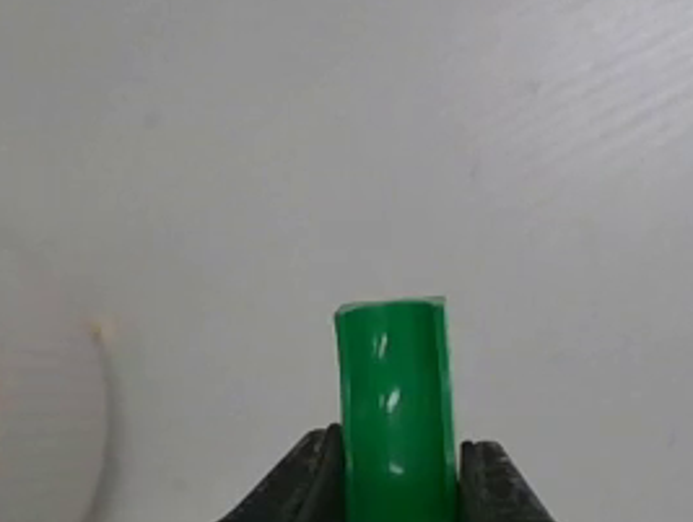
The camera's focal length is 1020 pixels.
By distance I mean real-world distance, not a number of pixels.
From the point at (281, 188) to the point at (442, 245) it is six centimetres.
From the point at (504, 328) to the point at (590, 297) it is three centimetres.
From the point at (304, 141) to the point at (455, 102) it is five centimetres.
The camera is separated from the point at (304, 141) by thirty-six centimetres.
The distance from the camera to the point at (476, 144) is thirty-four centimetres.
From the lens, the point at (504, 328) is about thirty-three centimetres away.
